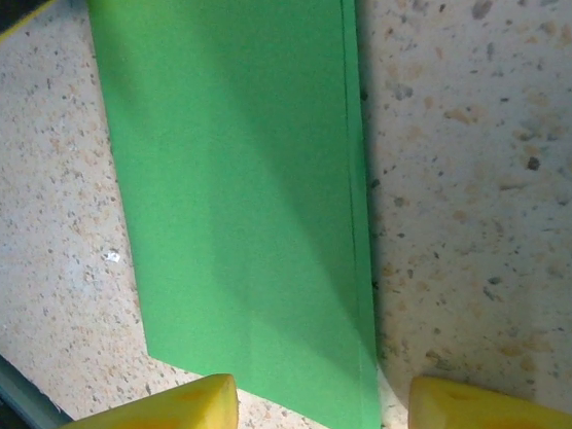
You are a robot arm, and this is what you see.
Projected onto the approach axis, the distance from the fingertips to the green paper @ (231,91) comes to 41 mm.
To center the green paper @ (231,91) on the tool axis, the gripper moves 23 mm to the left and 62 mm up.
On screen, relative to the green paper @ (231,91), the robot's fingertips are lower.
